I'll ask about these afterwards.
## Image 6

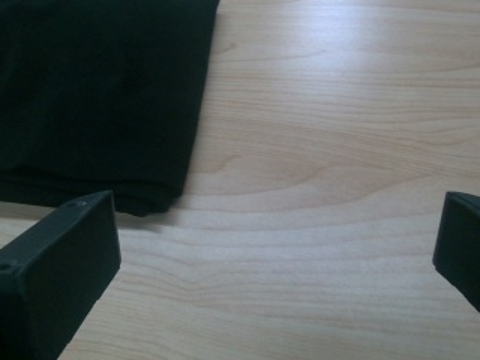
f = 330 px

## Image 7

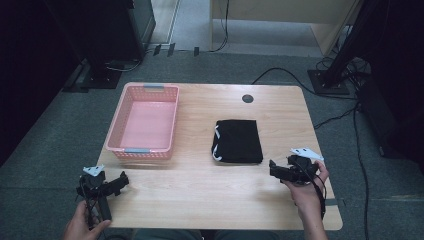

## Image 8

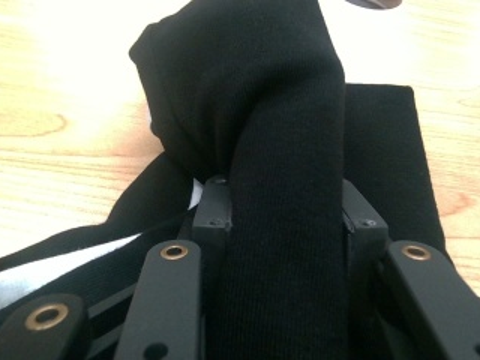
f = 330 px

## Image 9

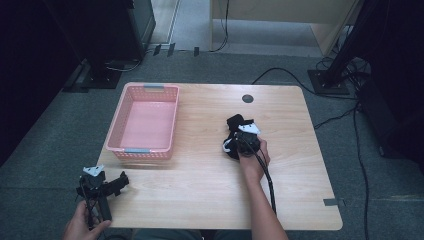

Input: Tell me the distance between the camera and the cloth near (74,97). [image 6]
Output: 193 millimetres
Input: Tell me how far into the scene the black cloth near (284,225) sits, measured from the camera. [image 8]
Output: 73 millimetres
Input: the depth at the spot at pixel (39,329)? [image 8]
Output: 53 millimetres
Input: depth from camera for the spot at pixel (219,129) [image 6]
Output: 202 millimetres
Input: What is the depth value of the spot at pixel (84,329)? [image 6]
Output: 152 millimetres
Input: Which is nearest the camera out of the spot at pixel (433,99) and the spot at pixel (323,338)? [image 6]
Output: the spot at pixel (323,338)
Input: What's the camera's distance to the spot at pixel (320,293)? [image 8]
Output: 66 millimetres
